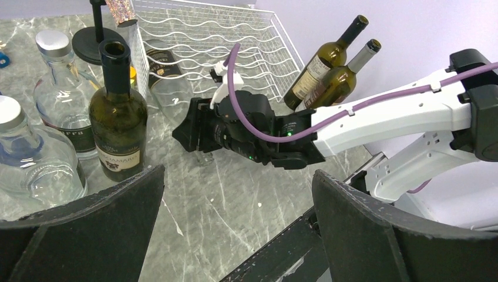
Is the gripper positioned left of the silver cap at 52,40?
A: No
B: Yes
A
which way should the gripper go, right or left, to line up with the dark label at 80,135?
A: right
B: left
B
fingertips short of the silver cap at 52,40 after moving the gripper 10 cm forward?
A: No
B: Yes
B
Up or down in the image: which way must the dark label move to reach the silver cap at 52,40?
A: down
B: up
B
